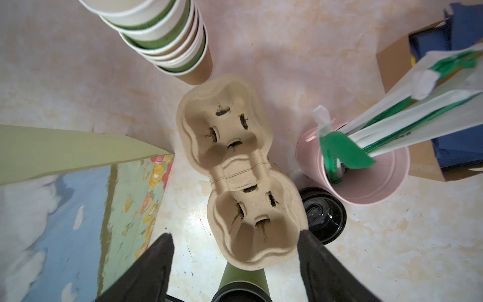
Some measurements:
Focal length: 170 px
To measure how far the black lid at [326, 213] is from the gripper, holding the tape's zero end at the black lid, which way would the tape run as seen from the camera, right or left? Left.
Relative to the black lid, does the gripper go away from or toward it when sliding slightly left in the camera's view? Away from.
